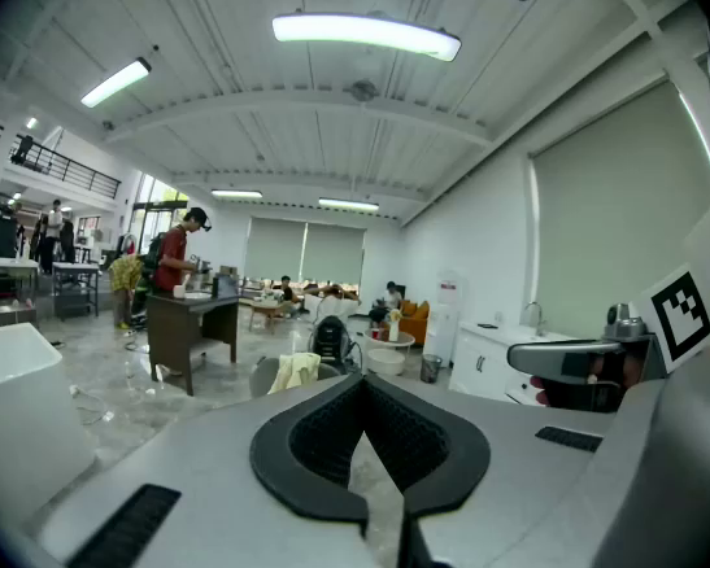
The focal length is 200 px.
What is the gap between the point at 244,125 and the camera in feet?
6.258

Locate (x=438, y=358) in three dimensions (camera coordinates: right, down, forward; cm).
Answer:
(92.3, 83.9, 202.9)

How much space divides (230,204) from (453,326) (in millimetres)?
5525

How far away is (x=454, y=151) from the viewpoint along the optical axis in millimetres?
2098

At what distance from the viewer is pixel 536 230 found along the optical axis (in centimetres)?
136.8

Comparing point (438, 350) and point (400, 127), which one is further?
point (438, 350)

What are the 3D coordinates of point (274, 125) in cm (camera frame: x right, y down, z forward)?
(-102.2, -199.7, 196.1)

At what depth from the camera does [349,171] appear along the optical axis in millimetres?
3067

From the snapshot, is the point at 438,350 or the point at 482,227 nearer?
the point at 482,227

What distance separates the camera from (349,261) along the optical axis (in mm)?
4677

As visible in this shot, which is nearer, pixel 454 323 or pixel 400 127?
pixel 400 127

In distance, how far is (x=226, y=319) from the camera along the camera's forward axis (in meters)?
1.839

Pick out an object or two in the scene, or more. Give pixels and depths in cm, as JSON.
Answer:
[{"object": "garment", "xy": [292, 370], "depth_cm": 52.3}]

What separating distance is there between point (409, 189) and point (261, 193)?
9.380 feet

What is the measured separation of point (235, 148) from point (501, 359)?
406.6 cm

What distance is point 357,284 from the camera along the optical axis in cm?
471.3

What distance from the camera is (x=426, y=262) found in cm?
359.1

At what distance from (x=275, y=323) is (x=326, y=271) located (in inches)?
67.90
